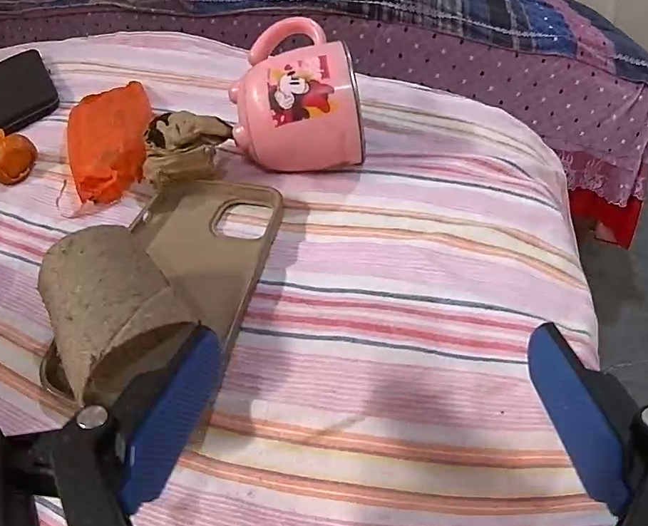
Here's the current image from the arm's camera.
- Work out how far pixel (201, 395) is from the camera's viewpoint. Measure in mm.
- 103 mm
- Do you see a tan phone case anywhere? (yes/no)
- yes
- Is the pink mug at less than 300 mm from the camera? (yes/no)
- yes
